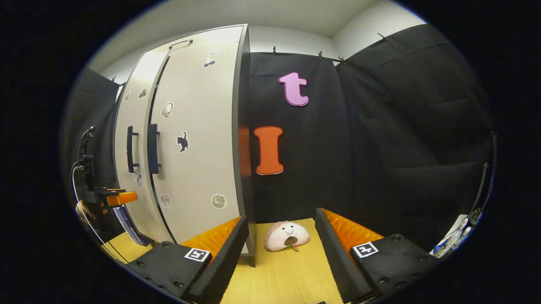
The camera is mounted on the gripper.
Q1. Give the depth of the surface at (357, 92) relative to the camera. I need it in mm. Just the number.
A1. 839

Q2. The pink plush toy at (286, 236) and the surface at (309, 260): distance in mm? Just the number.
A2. 170

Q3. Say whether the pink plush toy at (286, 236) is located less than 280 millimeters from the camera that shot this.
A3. No

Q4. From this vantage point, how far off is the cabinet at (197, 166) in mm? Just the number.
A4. 353

